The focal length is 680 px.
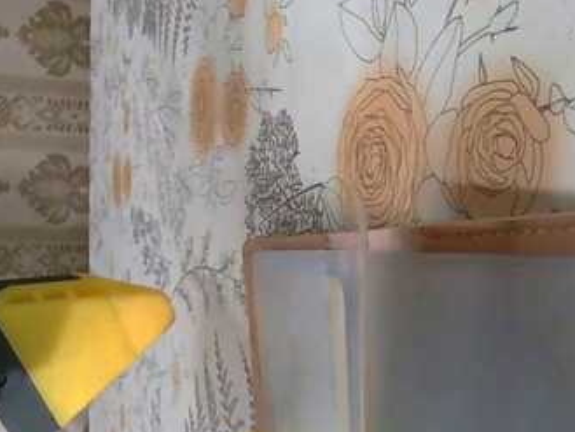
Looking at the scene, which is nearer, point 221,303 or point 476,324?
point 476,324

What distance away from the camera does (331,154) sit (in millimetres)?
178

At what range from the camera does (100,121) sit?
1.827 ft

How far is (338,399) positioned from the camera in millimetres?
155

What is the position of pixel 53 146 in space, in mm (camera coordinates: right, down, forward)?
(-224, -67, 689)

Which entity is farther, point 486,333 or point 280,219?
point 280,219

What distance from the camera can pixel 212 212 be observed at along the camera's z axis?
0.914 feet

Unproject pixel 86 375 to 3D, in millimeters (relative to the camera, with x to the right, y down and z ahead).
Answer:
(-76, 61, 266)

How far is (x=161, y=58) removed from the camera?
0.36 m

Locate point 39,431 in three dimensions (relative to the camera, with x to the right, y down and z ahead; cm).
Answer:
(-9.4, 8.2, 26.6)

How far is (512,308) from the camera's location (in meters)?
0.10

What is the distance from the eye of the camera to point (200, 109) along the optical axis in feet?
0.96

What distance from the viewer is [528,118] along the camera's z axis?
110mm

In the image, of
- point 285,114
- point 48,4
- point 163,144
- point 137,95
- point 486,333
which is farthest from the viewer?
point 48,4

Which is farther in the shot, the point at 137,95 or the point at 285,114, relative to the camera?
the point at 137,95

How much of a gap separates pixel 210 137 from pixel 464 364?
0.612 ft

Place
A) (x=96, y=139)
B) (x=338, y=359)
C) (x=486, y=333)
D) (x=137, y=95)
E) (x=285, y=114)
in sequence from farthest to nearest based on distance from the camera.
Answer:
(x=96, y=139) > (x=137, y=95) > (x=285, y=114) > (x=338, y=359) > (x=486, y=333)

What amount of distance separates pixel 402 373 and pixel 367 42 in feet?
0.25

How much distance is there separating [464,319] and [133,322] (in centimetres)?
17.9

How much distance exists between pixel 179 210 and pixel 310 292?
0.17 meters

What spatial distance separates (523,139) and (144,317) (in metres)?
0.19

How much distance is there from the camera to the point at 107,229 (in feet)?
1.76

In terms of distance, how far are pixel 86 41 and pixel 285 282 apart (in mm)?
569
